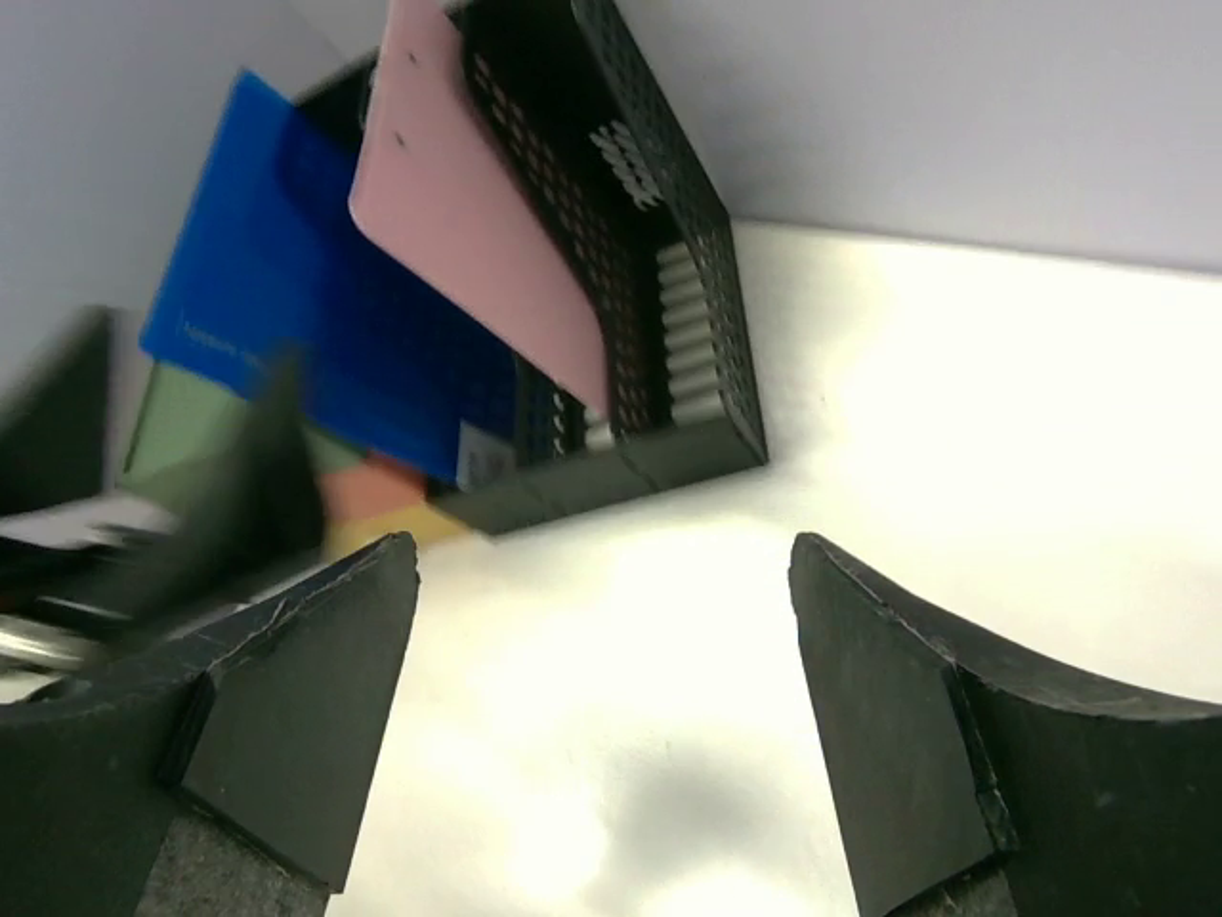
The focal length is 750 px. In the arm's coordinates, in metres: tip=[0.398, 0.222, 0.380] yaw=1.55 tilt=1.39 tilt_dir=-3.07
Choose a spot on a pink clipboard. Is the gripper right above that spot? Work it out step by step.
Pink clipboard: pixel (440, 201)
Spot straight below the gripper: (911, 752)
Offset right in the picture ~ -0.167 m
Offset up in the picture ~ 0.273 m
Picture right, in the arm's axes = (cos(yaw), sin(yaw)) = (cos(1.55), sin(1.55)) = (0.021, 1.000)
Picture up, in the arm's axes = (-sin(yaw), cos(yaw)) = (-1.000, 0.021)
Move = offset right * picture right + offset up * picture up = -0.167 * (0.021, 1.000) + 0.273 * (-1.000, 0.021) = (-0.277, -0.161) m
Goal = tip + move = (0.398, 0.222) + (-0.277, -0.161) = (0.121, 0.061) m
Length of the move = sqrt((-0.277)**2 + (-0.161)**2) = 0.320 m
Lined up (within 0.02 m)? 0.320 >= 0.02, so no
